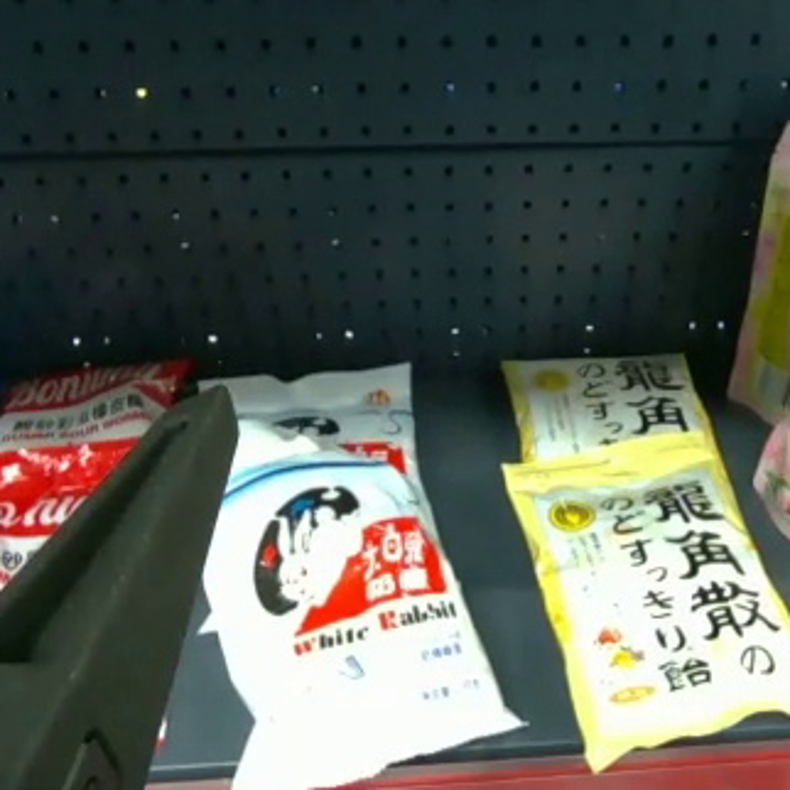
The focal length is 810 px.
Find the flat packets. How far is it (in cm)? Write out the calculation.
Position in the image: (653, 553)
Edge pixels: (552, 624), (761, 562)
Apparent size = √((761 - 552)² + (624 - 562)²) = 218 px
Actual size ≈ 10.8 cm
Distance = focal length · actual size / apparent size = 810 · 10.8 / 218 = 40.1 cm
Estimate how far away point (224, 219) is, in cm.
43.3
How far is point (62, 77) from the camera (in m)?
0.38
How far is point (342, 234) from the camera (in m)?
0.44
